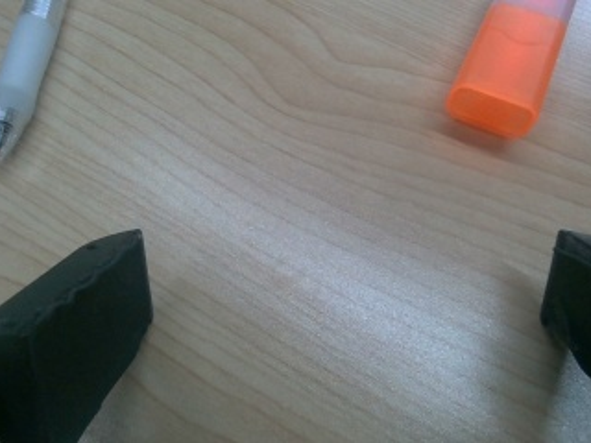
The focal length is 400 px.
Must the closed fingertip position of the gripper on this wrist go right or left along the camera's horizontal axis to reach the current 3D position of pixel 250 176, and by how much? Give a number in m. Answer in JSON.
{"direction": "left", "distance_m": 0.026}

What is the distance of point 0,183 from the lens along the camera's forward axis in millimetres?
117

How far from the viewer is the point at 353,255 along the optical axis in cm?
10.3

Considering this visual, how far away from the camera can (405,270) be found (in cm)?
10.1

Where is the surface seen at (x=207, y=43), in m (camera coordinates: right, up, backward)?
(-0.030, 0.062, -0.139)

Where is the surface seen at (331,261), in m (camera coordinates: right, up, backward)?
(0.009, -0.010, -0.103)

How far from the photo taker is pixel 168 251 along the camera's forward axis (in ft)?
0.348

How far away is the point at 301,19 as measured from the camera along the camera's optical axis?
14.3cm

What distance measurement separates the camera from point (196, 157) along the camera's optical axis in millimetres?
118

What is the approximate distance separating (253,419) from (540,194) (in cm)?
9.4

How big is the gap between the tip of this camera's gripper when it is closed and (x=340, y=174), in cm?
2.0

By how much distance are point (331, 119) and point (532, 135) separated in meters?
0.060

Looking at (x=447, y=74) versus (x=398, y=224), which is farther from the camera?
(x=447, y=74)

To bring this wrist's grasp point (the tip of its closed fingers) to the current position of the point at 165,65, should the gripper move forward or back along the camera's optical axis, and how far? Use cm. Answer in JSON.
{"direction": "forward", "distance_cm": 2.3}

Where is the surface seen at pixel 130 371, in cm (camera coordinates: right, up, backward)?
(-3.8, -3.5, -9.4)

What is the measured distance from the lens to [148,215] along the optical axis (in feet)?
0.365

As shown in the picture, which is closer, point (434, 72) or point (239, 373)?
point (239, 373)

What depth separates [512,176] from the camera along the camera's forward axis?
4.37 inches

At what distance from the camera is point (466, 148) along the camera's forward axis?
0.116 metres

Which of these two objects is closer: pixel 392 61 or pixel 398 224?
pixel 398 224

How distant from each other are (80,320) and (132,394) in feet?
0.121

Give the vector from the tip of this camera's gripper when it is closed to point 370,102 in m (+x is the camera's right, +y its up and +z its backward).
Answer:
(0.011, 0.044, -0.013)

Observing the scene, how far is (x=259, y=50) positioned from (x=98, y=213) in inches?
2.91

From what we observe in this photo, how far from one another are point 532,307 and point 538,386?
0.72 inches

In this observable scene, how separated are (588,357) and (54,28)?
0.589 feet
